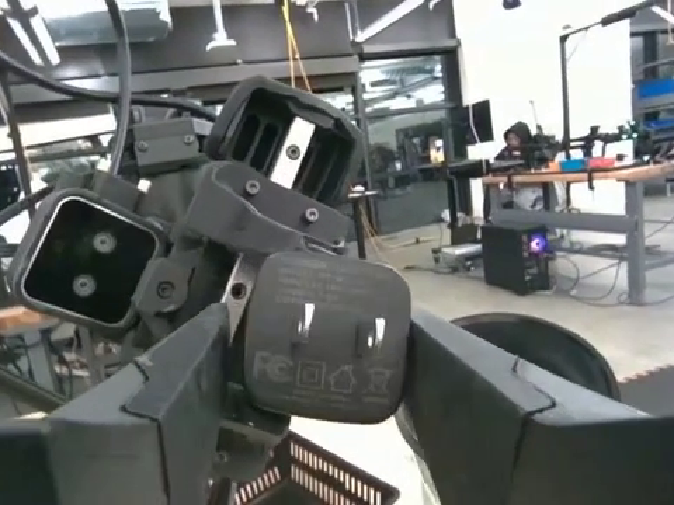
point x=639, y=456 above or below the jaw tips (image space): below
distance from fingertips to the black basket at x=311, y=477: 383 millimeters
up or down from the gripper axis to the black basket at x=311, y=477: down
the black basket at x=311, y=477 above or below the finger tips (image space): below
